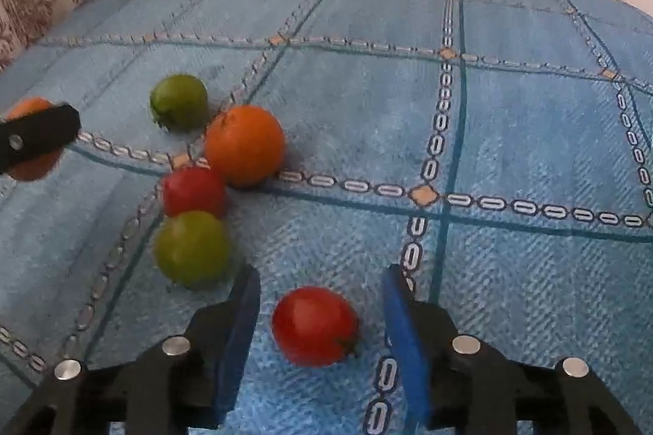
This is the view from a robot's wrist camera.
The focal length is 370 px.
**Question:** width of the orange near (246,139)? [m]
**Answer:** I'd put it at 0.037 meters.

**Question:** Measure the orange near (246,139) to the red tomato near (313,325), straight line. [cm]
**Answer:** 8.9 centimeters

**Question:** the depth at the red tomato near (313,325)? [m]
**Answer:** Estimated at 0.104 meters.

